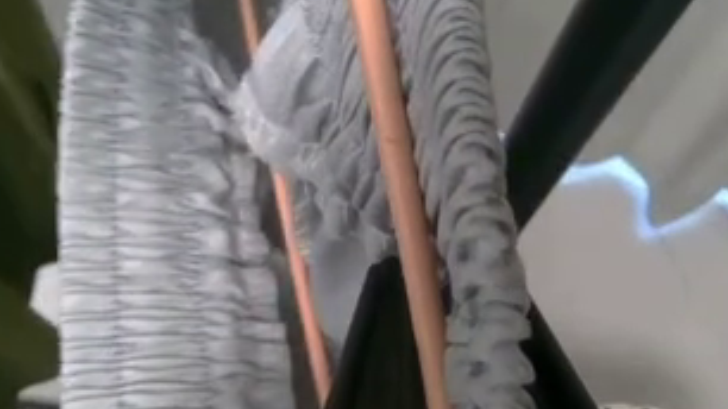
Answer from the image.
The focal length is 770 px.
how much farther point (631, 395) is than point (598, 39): 1.0 m.
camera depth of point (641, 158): 1.3 m.
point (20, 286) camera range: 0.5 m.
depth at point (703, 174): 1.2 m.
